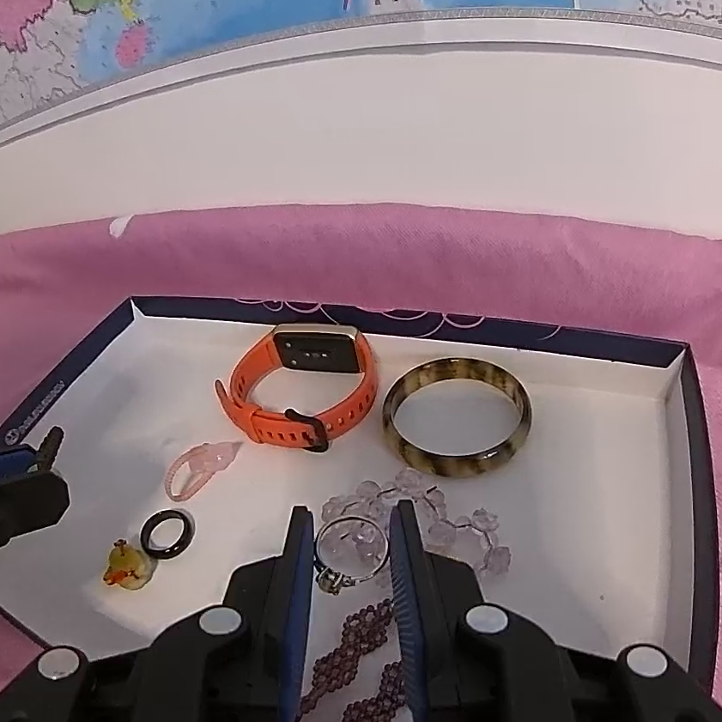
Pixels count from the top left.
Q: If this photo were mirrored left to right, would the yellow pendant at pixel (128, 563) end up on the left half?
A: no
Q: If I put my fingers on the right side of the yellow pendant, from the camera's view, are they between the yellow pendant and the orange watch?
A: yes
